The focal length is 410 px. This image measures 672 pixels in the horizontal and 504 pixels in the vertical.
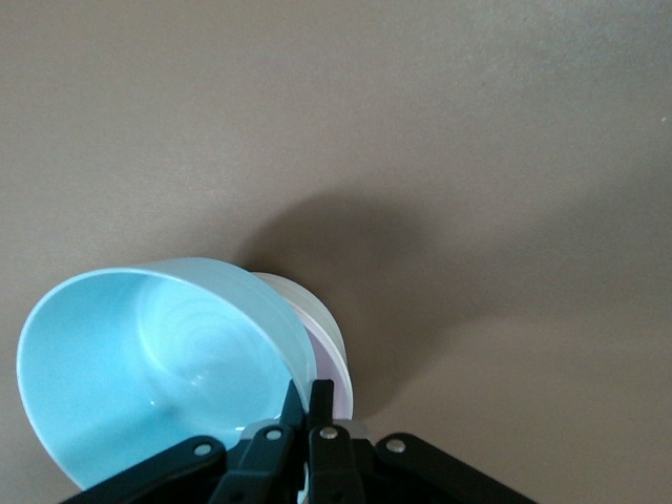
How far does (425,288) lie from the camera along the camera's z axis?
8.67 inches

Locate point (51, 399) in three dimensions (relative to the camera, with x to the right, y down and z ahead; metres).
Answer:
(-0.115, 0.058, 0.161)

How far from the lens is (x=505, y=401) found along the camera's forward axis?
0.752ft

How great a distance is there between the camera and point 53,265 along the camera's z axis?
25.2cm

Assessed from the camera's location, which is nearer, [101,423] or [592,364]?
[101,423]

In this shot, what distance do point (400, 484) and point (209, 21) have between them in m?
0.218

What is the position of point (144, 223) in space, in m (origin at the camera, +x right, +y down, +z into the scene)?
(-0.113, -0.018, 0.234)

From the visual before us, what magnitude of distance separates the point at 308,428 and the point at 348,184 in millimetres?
126

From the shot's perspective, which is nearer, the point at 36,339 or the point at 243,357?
the point at 36,339

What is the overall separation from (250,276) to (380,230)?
0.082 meters

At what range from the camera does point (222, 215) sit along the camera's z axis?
228 millimetres

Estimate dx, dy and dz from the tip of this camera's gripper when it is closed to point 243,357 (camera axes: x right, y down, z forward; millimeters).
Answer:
(-35, -10, 29)

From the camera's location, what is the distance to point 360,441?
123mm

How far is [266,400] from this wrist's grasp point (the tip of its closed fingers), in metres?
0.043

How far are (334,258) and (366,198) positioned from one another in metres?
0.037

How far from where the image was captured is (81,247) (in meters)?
0.245

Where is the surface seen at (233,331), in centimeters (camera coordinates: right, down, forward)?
(-4.9, 3.6, 19.0)

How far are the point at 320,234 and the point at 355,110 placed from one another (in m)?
0.066

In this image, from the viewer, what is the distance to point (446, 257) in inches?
8.43

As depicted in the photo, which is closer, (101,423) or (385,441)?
(385,441)

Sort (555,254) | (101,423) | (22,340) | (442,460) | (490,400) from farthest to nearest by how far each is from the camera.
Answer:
(490,400) → (555,254) → (101,423) → (22,340) → (442,460)

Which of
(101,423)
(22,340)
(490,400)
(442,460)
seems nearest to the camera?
(442,460)

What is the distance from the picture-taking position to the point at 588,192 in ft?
0.638

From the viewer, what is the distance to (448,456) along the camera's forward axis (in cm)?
10.5

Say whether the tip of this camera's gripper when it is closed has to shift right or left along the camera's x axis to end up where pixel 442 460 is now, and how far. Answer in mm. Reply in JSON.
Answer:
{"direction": "right", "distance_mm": 37}

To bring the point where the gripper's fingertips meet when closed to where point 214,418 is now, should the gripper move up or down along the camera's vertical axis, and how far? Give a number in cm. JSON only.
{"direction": "down", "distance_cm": 2.3}

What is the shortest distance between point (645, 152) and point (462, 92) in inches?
3.48
